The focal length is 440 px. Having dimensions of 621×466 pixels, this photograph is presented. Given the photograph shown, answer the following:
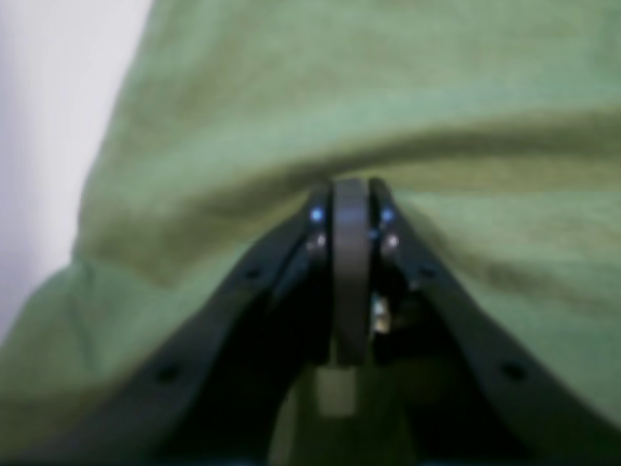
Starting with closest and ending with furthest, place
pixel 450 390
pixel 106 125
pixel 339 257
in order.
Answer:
pixel 450 390
pixel 339 257
pixel 106 125

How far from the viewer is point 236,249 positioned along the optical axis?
126mm

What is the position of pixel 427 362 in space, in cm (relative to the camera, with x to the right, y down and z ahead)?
(2.1, 2.3, 7.8)

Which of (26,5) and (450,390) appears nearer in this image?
(450,390)

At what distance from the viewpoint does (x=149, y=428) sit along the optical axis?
5.6 centimetres

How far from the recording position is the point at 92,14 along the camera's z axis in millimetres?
138

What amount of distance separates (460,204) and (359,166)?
3.2cm

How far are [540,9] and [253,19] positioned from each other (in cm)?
9.3

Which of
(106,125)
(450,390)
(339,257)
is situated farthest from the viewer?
(106,125)

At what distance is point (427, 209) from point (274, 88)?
6.0 centimetres

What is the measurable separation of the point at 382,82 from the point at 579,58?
0.06 metres

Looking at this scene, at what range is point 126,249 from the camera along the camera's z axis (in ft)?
0.41

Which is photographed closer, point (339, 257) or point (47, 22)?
point (339, 257)

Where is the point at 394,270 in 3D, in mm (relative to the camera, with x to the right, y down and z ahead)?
(17, 8, 87)

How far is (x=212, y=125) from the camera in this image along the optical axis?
13.4 centimetres

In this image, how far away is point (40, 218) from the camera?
5.09 inches

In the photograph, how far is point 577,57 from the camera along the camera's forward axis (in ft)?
0.43

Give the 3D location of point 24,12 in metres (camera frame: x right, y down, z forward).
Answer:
(-0.086, -0.067, 0.137)

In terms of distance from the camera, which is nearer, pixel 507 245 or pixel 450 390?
pixel 450 390

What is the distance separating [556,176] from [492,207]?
2.3 centimetres

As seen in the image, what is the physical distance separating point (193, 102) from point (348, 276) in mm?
75

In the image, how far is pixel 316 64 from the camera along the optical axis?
0.14 m

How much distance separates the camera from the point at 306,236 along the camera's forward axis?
0.10 metres
